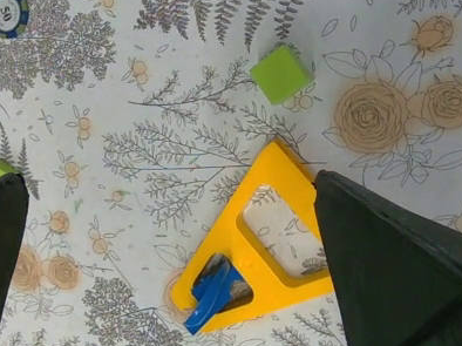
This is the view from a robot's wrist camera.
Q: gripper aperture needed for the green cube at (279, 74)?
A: I'd say 2.6 cm.
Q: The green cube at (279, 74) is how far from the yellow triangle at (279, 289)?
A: I'd say 13.0 cm.
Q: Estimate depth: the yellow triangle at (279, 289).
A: 30.8 cm.
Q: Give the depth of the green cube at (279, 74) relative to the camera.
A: 29.0 cm from the camera.
